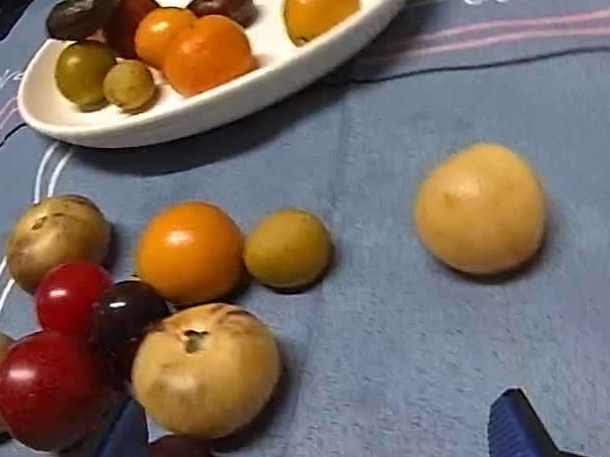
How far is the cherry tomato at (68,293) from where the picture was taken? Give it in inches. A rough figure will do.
About 8 in.

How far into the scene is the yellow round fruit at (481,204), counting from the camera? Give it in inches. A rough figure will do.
About 6 in.

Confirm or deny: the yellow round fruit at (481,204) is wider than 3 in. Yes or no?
No.

